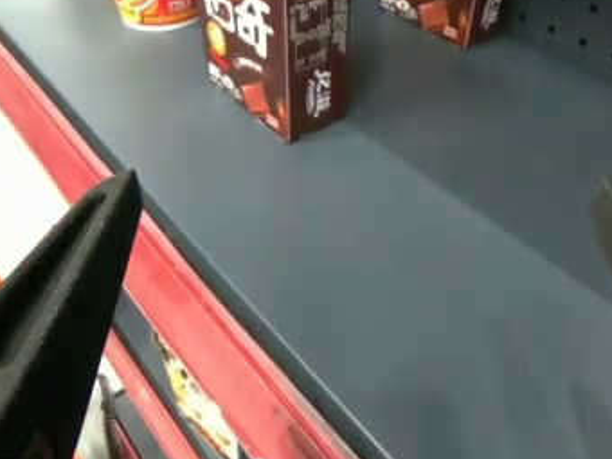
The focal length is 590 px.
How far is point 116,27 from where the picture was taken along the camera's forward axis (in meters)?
0.448

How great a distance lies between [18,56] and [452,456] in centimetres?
40.0

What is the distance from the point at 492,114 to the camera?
1.169 feet

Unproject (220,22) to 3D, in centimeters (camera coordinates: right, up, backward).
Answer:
(-4.8, 11.9, -33.9)

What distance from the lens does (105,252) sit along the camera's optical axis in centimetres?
10.4

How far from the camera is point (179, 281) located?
11.30 inches

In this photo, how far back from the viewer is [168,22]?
1.437 ft

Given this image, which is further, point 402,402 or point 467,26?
point 467,26

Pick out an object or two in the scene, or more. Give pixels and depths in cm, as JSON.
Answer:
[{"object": "shelf", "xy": [477, 301], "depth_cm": 26.3}]

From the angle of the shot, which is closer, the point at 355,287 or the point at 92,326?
the point at 92,326

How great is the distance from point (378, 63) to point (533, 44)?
115 mm

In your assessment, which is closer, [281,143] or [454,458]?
[454,458]

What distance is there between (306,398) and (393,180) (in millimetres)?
131

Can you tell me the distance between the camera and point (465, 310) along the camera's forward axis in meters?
0.261

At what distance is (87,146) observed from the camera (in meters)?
0.349

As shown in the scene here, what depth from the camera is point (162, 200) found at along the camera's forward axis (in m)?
0.318

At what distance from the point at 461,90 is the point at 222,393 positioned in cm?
23.6

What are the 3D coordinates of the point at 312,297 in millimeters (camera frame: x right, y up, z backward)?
(4, -31, -270)
